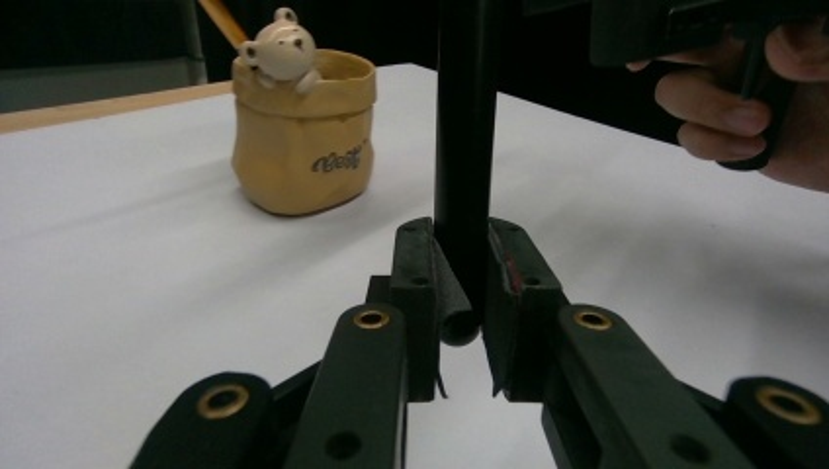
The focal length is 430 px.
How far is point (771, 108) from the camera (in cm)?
19.5
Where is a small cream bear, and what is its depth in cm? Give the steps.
Location: (280, 53)
Edge pixels: (260, 82), (308, 34)
Size in the image = √((308 - 260)² + (82 - 34)²) = 68 px
Actual size ≈ 3.3 cm
Distance = focal length × actual size / size in the image = 430 × 3.3 / 68 = 20.9 cm
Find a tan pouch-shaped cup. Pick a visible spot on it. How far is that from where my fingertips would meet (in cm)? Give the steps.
Where the fingertips would meet: at (451, 263), depth ≈ 11.4 cm
Tan pouch-shaped cup: at (304, 151), depth ≈ 22.5 cm
Ahead = object depth - fingertip depth = 22.5 - 11.4 = 11.1 cm
Right of the fingertips ≈ -6.9 cm
Down from the fingertips ≈ -5.2 cm
Total distance = √(ahead² + right² + down²) = √(11.1² + (-6.9)² + (-5.2)²) = 14.1 cm
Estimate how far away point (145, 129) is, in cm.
32.1
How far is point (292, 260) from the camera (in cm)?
21.6
